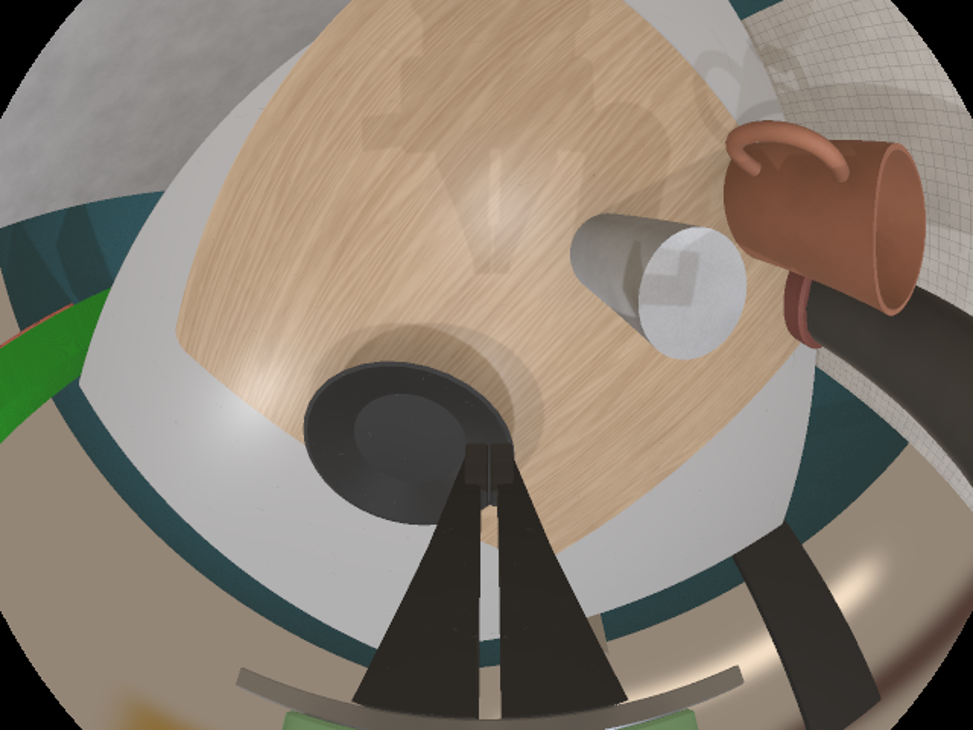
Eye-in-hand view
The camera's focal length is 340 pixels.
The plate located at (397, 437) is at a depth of 8.9 inches.
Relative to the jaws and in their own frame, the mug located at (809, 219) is 5.9 inches right, 4.2 inches up and 0.6 inches forward.
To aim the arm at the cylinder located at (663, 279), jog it 2.2 inches right and 2.8 inches up.
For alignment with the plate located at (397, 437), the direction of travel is left.
